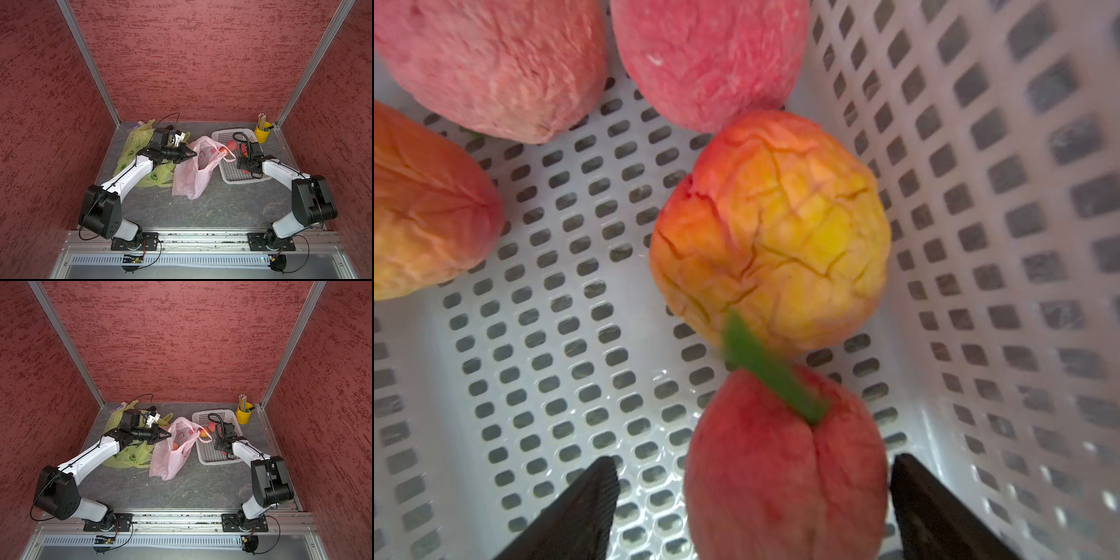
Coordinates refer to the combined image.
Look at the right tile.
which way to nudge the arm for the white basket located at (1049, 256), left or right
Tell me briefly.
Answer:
To center on the white basket located at (1049, 256), the arm must translate right.
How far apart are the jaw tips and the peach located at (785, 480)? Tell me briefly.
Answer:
Straight-line range from the fingertips to the peach located at (785, 480): 22 mm.
